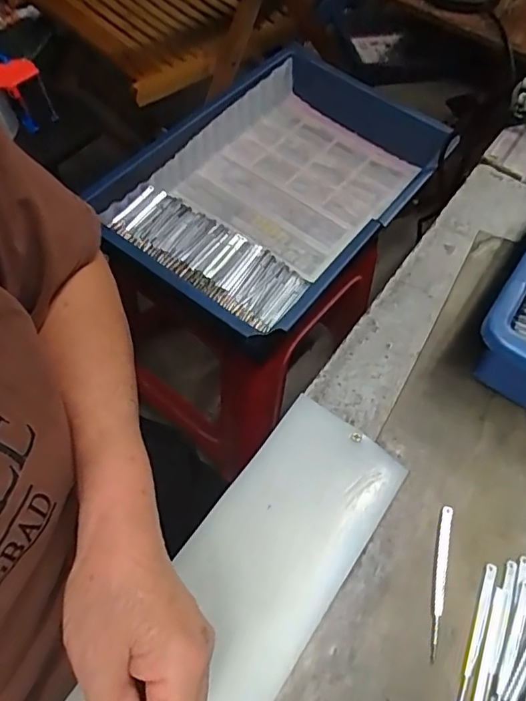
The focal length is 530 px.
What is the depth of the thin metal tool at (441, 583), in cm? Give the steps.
Edges: (446, 505), (430, 661)
Actual span across the line of sight ≈ 10.0 cm
Span in the image = √((446 - 430)² + (661 - 505)²) = 157 px
Depth = focal length × actual span / span in the image = 530 × 10.0 / 157 = 33.8 cm
